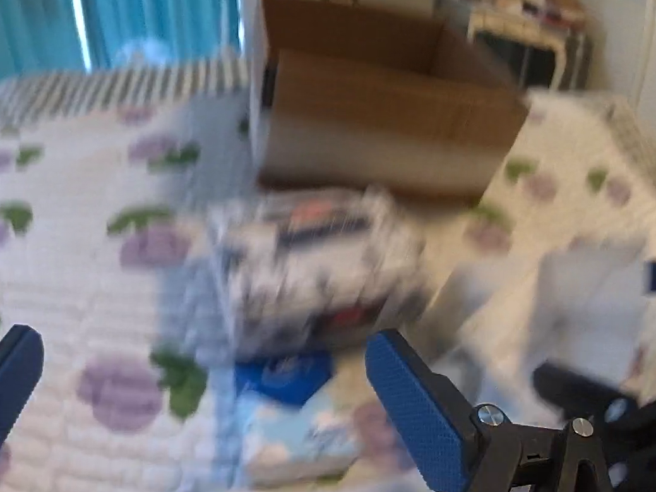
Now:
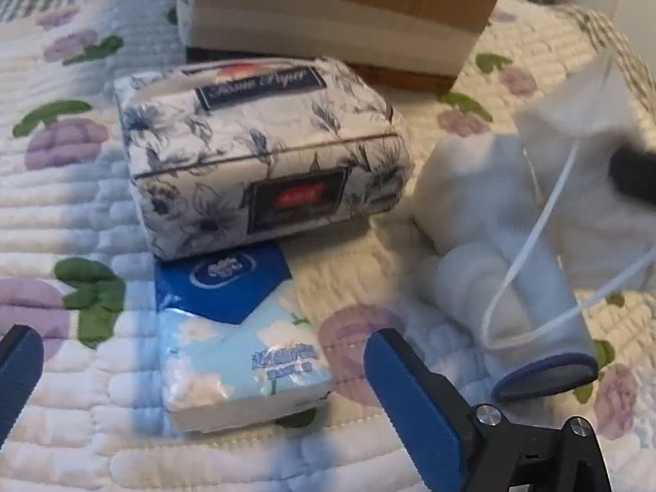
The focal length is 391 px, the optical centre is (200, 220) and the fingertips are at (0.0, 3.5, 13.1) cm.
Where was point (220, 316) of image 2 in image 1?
[285, 401]
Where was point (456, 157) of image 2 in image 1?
[469, 282]
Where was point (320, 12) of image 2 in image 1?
[371, 140]
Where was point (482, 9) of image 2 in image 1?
[511, 133]
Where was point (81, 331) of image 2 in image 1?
[172, 406]
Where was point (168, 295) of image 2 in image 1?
[247, 382]
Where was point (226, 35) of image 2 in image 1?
[293, 160]
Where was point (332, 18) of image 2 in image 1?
[381, 144]
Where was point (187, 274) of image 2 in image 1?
[262, 367]
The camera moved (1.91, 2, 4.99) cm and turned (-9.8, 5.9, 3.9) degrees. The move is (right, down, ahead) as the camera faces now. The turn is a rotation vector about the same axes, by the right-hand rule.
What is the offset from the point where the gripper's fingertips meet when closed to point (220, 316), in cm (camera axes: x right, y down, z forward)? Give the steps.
In image 1: (285, 401)
Lens distortion: too large to triangulate
Depth by eye ≈ 12.6 cm
Right of the camera = (x - centre x) * depth / focal length = (220 - 200) * 12.6 / 391 = 0.6 cm
Down from the camera = (y - centre y) * depth / focal length = (316 - 220) * 12.6 / 391 = 3.1 cm
From the fingertips = (right, down, depth) - fingertips = (0.6, 3.1, 12.6) - (0.0, 3.5, 13.1) = (0.6, -0.4, -0.5) cm
If I closed now, would that point be between the fingertips? yes
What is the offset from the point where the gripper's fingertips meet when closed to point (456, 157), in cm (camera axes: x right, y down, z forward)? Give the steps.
In image 1: (469, 282)
Lens distortion: too large to triangulate
Depth by eye ≈ 14.8 cm
Right of the camera ≈ 11.6 cm
Down from the camera ≈ -2.9 cm
From the fingertips = (right, down, depth) - fingertips = (11.6, -2.9, 14.8) - (0.0, 3.5, 13.1) = (11.6, -6.4, 1.7) cm
If I closed now, would that point be between the fingertips? no
